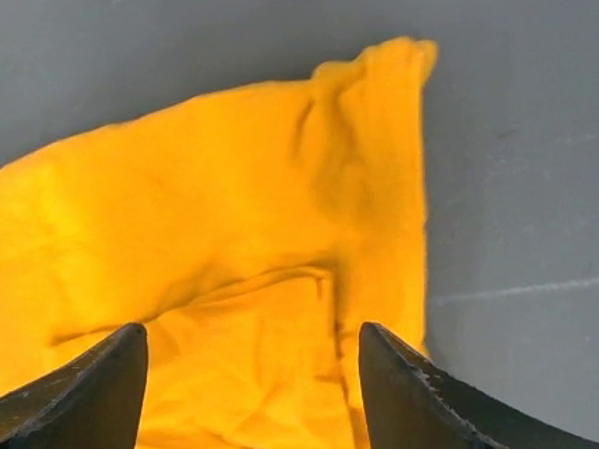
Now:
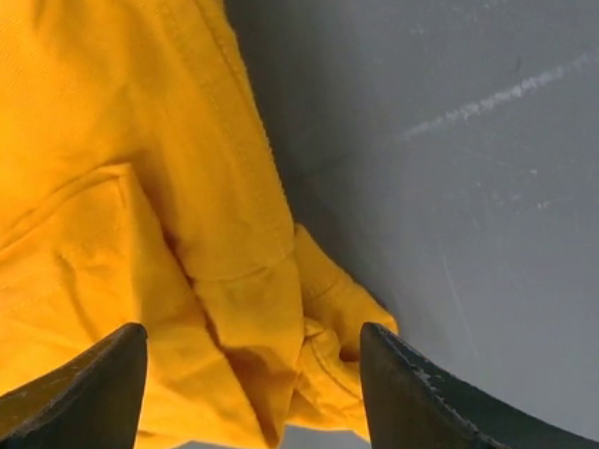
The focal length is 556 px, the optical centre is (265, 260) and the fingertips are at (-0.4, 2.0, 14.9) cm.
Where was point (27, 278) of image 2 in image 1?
[234, 325]
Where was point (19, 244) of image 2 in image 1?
[229, 301]
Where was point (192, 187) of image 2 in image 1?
[364, 295]
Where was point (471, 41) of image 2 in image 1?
[562, 244]
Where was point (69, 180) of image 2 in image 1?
[276, 268]
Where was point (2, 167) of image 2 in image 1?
[233, 248]
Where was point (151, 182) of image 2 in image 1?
[337, 286]
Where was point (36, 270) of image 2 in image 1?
[241, 322]
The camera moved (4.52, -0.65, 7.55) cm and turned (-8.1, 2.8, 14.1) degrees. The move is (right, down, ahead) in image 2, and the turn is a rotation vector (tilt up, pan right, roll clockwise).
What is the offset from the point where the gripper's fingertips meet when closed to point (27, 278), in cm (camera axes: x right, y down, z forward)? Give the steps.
In image 1: (234, 325)
Lens distortion: small
Without the rotation = (234, 325) rotated by (8.1, -2.8, -14.1) degrees = (214, 256)
Parallax in x = 214 - 27 = 187 px
Pixels from centre = 214 - 265 = -51 px
Depth = (focal length * move right - pixels from centre * move ahead) / parallax = (556 * 4.52 - (-51) * 7.55) / 187 = (2513.12 - (-385.05)) / 187 = 2898.17 / 187 = 15.5 cm
Right of the camera = (x - centre x) * depth / focal length = (27 - 265) * 15.5 / 556 = -6.6 cm
Down from the camera = (y - centre y) * depth / focal length = (278 - 260) * 15.5 / 556 = 0.5 cm
Offset = (right, down, depth) - fingertips = (-6.6, 0.5, 15.5) - (-0.4, 2.0, 14.9) = (-6.2, -1.5, 0.6) cm
Between the fingers? no
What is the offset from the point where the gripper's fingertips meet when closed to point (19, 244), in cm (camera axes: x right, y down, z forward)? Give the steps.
In image 1: (229, 301)
Lens distortion: small
Without the rotation = (229, 301) rotated by (8.1, -2.8, -14.1) degrees = (203, 234)
Parallax in x = 203 - 19 = 184 px
Pixels from centre = 203 - 265 = -62 px
Depth = (focal length * move right - pixels from centre * move ahead) / parallax = (556 * 4.52 - (-62) * 7.55) / 184 = (2513.12 - (-468.1)) / 184 = 2981.22 / 184 = 16.2 cm
Right of the camera = (x - centre x) * depth / focal length = (19 - 265) * 16.2 / 556 = -7.2 cm
Down from the camera = (y - centre y) * depth / focal length = (244 - 260) * 16.2 / 556 = -0.5 cm
Offset = (right, down, depth) - fingertips = (-7.2, -0.5, 16.2) - (-0.4, 2.0, 14.9) = (-6.8, -2.5, 1.3) cm
Between the fingers? no
